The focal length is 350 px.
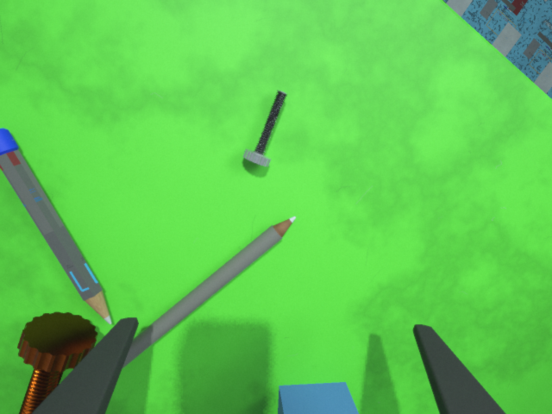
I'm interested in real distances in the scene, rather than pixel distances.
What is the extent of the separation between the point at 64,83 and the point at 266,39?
8.3 centimetres

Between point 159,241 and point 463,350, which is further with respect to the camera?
point 463,350

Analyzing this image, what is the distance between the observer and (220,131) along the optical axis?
0.503 feet

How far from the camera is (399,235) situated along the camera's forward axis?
0.176 m

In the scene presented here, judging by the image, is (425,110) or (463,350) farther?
(463,350)

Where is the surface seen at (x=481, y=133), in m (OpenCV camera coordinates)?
(0.097, -0.035, 0.167)

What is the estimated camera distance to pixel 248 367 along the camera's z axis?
18.6 centimetres

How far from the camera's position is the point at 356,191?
16.8cm

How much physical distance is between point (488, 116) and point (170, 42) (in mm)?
145

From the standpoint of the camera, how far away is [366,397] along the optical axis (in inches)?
7.89

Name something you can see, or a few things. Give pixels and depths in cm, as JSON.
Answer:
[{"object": "bolt", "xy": [265, 134], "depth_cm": 14.9}, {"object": "pencil", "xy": [50, 224], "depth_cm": 14.6}, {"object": "pen", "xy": [207, 288], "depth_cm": 16.3}]

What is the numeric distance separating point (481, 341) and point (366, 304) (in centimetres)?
7.4

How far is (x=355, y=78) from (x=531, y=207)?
0.114m

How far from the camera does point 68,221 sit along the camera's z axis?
156 mm

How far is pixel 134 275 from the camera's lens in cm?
16.6

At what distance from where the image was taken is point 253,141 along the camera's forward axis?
156mm

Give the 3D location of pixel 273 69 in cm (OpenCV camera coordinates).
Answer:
(-0.1, -5.8, 14.9)
